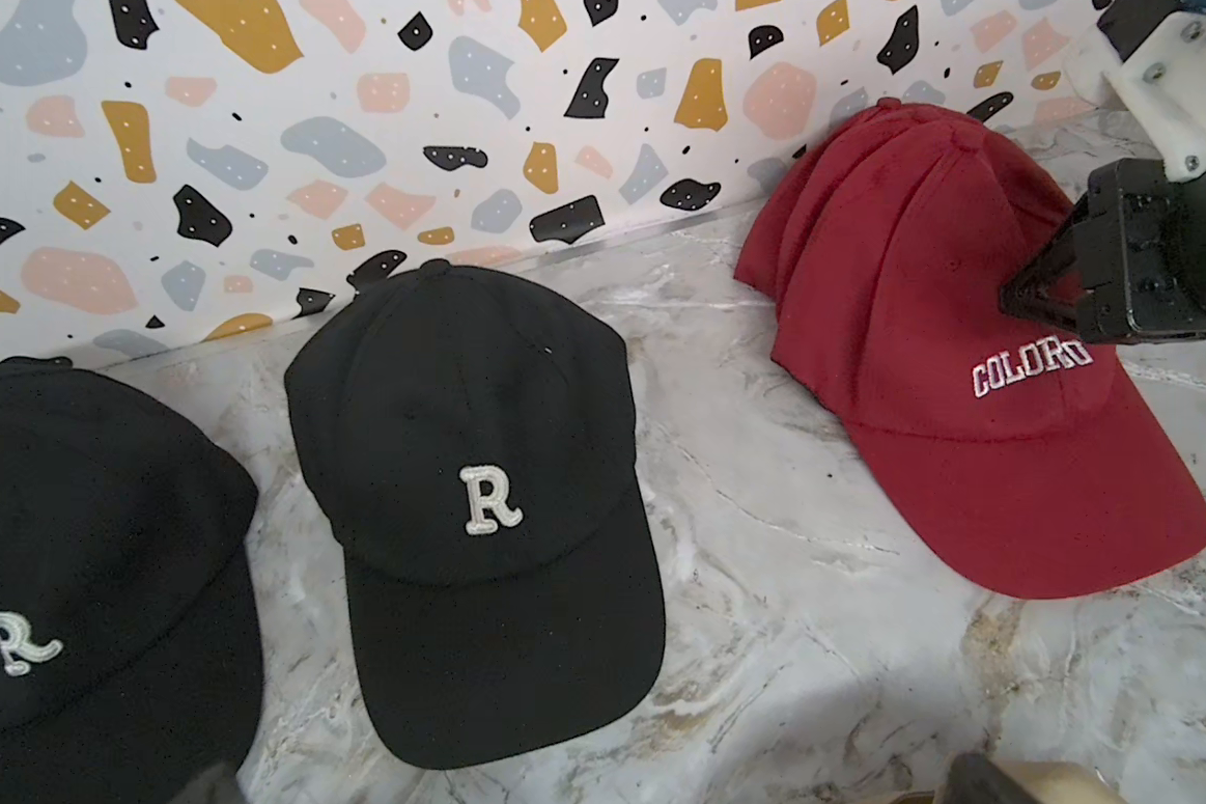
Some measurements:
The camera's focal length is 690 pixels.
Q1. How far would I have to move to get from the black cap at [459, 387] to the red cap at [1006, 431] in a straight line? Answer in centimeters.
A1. About 28.9 centimeters.

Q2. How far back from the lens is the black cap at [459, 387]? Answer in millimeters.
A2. It's 334 millimeters away.

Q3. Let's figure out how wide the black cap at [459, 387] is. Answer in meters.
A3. I'd estimate 0.163 meters.

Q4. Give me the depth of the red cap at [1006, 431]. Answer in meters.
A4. Somewhere near 0.372 meters.

